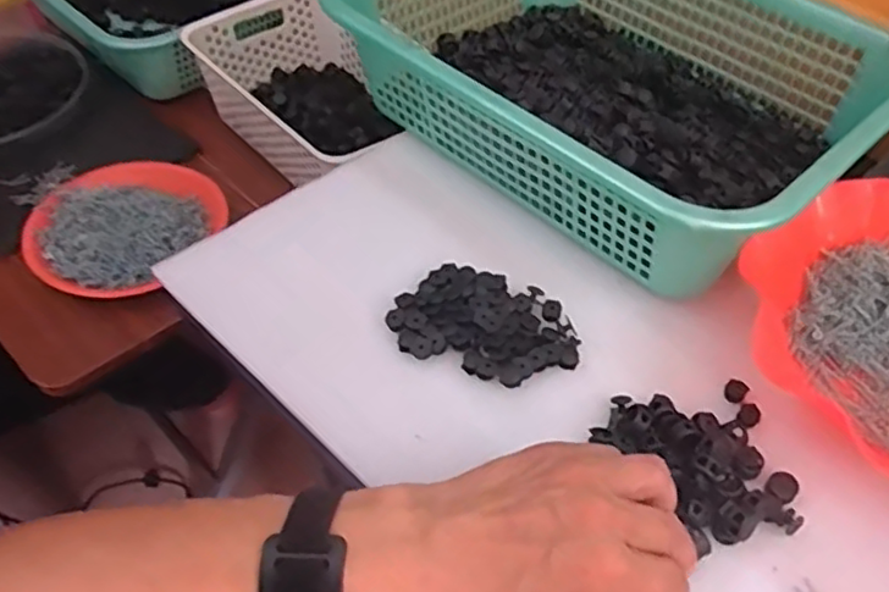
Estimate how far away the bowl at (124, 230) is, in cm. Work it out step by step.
Edge pixels: (20, 251), (229, 210)
Actual span ≈ 22.4 cm
Span in the image = √((229 − 20)² + (251 − 210)²) = 213 px
Focal length ≈ 760 px
Distance from the camera = focal length × actual span ÷ span in the image = 760 × 22.4 ÷ 213 = 79.9 cm
